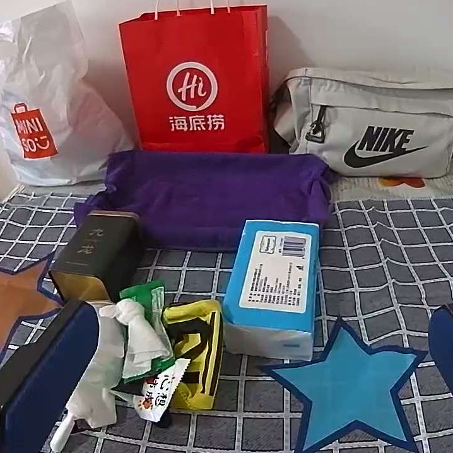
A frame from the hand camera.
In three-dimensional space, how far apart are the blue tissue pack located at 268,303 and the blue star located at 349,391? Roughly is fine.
Somewhere around 0.12 metres.
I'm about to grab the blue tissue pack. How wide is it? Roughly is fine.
I'd say 0.09 metres.
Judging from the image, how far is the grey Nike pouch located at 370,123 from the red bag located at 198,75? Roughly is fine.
0.29 metres
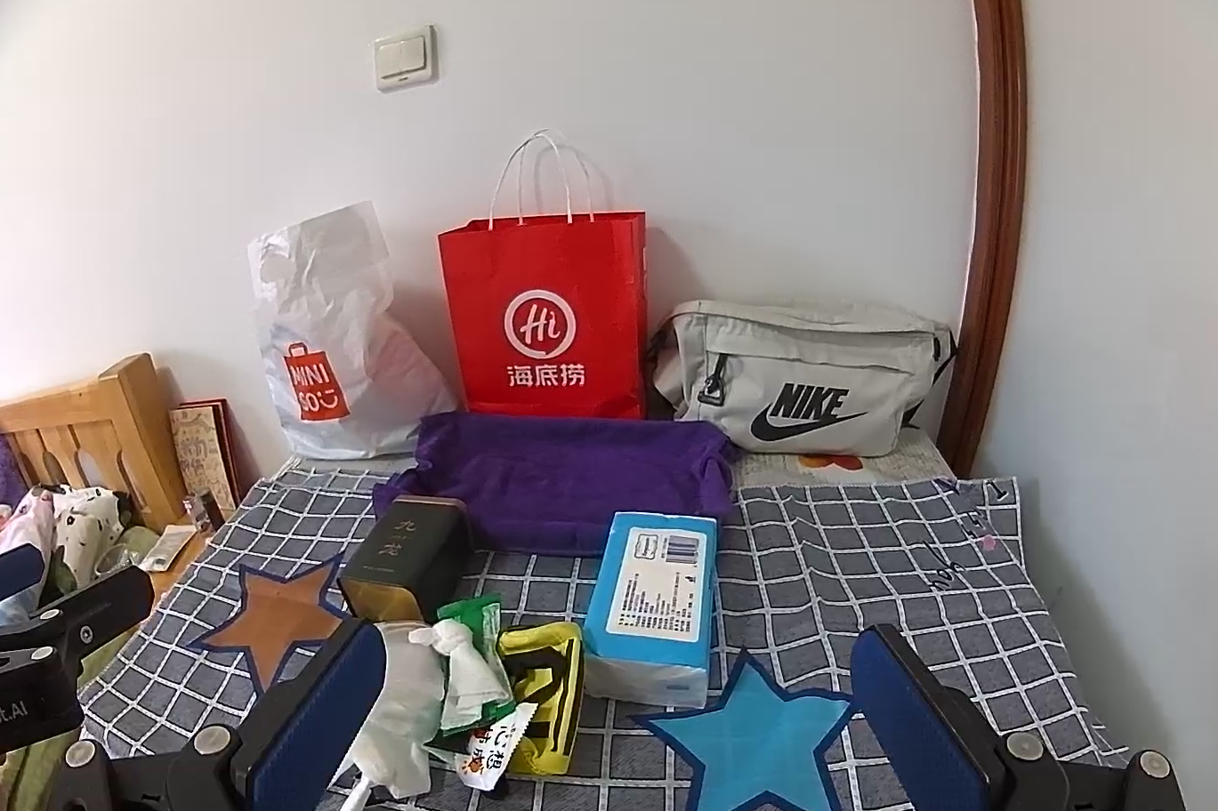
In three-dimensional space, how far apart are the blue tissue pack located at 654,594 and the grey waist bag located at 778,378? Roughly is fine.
Somewhere around 0.33 metres.
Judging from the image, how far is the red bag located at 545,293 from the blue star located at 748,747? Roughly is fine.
0.50 metres
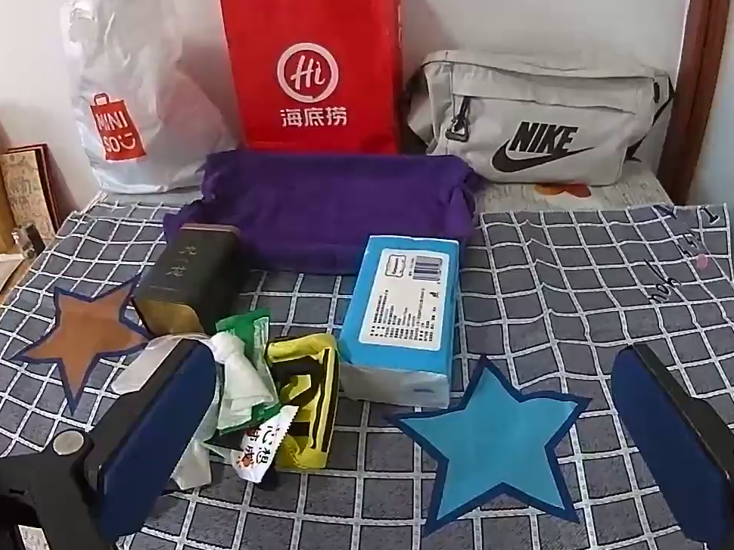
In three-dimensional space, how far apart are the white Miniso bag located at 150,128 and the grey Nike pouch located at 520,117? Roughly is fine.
Somewhere around 0.50 metres.
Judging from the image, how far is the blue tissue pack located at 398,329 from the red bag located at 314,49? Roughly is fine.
0.39 metres
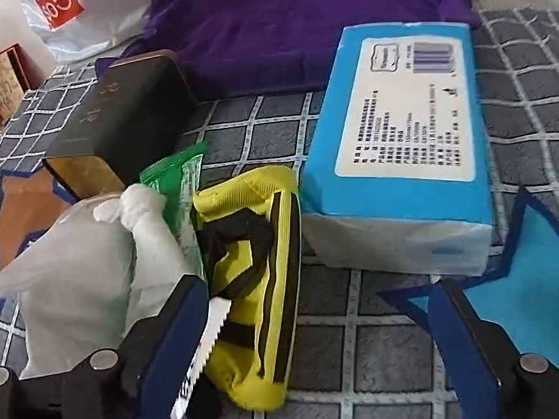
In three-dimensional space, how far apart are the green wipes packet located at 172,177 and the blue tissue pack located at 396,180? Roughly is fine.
Somewhere around 0.14 metres.
